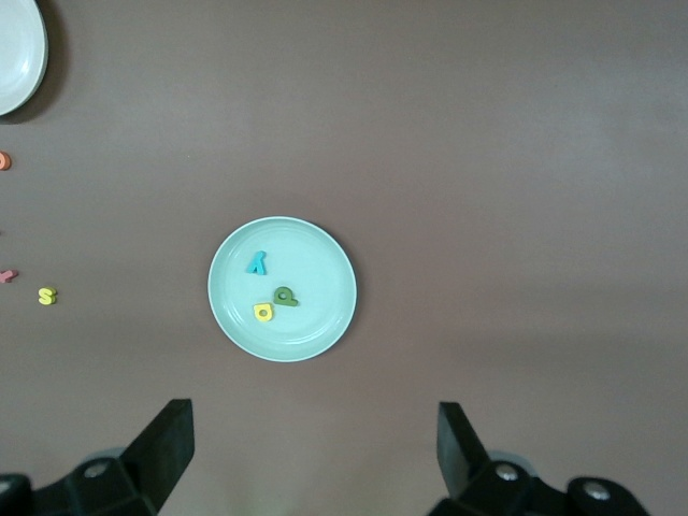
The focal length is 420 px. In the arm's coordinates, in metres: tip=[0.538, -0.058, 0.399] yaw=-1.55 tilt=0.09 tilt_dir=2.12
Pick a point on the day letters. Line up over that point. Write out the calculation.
Day letters: pixel (287, 298)
Going straight down, the gripper lands at: (359, 255)
Offset right in the image: about -0.098 m
Offset up in the image: about -0.058 m
Image right, in the arm's axes = (cos(yaw), sin(yaw)) = (cos(-1.55), sin(-1.55)) = (0.021, -1.000)
Image up, in the arm's axes = (-sin(yaw), cos(yaw)) = (1.000, 0.021)
Move = offset right * image right + offset up * image up = -0.098 * (0.021, -1.000) + (-0.058) * (1.000, 0.021) = (-0.060, 0.097) m
Target = tip + move = (0.538, -0.058) + (-0.060, 0.097) = (0.478, 0.039) m
Length of the move = sqrt((-0.060)^2 + 0.097^2) = 0.114 m
Lined up before the move (within 0.02 m)? 0.114 >= 0.02, so no
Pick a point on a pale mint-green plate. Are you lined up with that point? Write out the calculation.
Pale mint-green plate: pixel (321, 324)
Going straight down, the gripper lands at: (359, 255)
Offset right in the image: about -0.052 m
Offset up in the image: about -0.095 m
Image right, in the arm's axes = (cos(yaw), sin(yaw)) = (cos(-1.55), sin(-1.55)) = (0.021, -1.000)
Image up, in the arm's axes = (-sin(yaw), cos(yaw)) = (1.000, 0.021)
Move = offset right * image right + offset up * image up = -0.052 * (0.021, -1.000) + (-0.095) * (1.000, 0.021) = (-0.096, 0.050) m
Target = tip + move = (0.538, -0.058) + (-0.096, 0.050) = (0.442, -0.008) m
Length of the move = sqrt((-0.096)^2 + 0.050^2) = 0.108 m
Lined up (within 0.02 m)? 0.108 >= 0.02, so no
